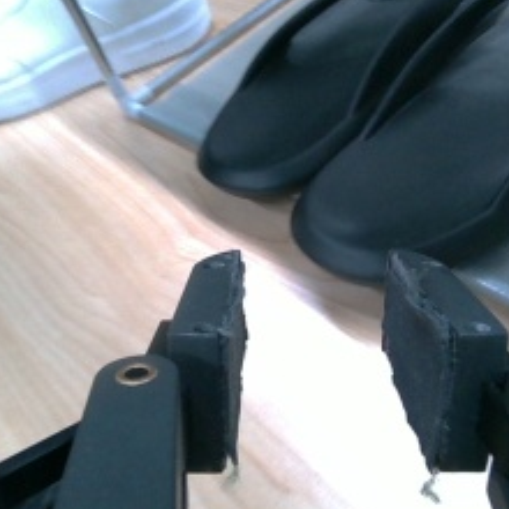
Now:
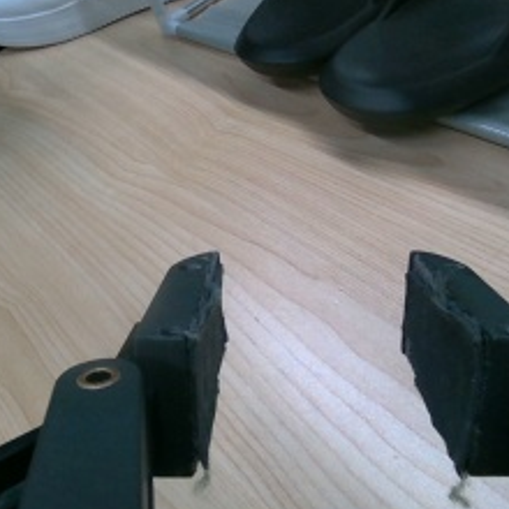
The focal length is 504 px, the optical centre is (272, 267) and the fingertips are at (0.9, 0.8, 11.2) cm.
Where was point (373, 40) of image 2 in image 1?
[355, 168]
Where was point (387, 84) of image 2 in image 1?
[370, 242]
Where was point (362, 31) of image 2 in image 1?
[342, 152]
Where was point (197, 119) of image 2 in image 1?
[157, 237]
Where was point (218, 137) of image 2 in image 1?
[179, 266]
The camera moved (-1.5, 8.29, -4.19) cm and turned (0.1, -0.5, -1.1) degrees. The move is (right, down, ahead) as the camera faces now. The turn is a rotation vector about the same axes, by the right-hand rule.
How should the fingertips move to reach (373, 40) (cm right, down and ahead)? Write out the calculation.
Match in image 1: (355, 168)
Lens distortion: small
Without the rotation = (355, 168) rotated by (-0.1, 0.5, 1.1) degrees = (361, 170)
Shift in y = 170 - 40 = 130 px
Pixels from centre = 170 - 267 = -97 px
Depth = (focal length * move down - pixels from centre * move ahead) / shift = (504 * 8.29 - (-97) * (-4.19)) / 130 = (4178.16 - 406.43) / 130 = 3771.73 / 130 = 29.0 cm
Right of the camera = (x - centre x) * depth / focal length = (373 - 272) * 29.0 / 504 = 5.8 cm
Down from the camera = (y - centre y) * depth / focal length = (40 - 267) * 29.0 / 504 = -13.1 cm
From the fingertips = (right, down, depth) - fingertips = (5.8, -13.1, 29.0) - (0.9, 0.8, 11.2) = (4.9, -13.9, 17.8) cm
Would closing now pinch that exact spot? no
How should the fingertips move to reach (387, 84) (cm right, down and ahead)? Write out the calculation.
Match in image 1: (370, 242)
Lens distortion: small
Without the rotation = (370, 242) rotated by (-0.1, 0.5, 1.1) degrees = (375, 245)
Shift in y = 245 - 84 = 161 px
Pixels from centre = 245 - 267 = -22 px
Depth = (focal length * move down - pixels from centre * move ahead) / shift = (504 * 8.29 - (-22) * (-4.19)) / 161 = (4178.16 - 92.18) / 161 = 4085.98 / 161 = 25.4 cm
Right of the camera = (x - centre x) * depth / focal length = (387 - 272) * 25.4 / 504 = 5.8 cm
Down from the camera = (y - centre y) * depth / focal length = (84 - 267) * 25.4 / 504 = -9.2 cm
From the fingertips = (right, down, depth) - fingertips = (5.8, -9.2, 25.4) - (0.9, 0.8, 11.2) = (4.9, -10.0, 14.2) cm
Would closing now pinch that exact spot? no
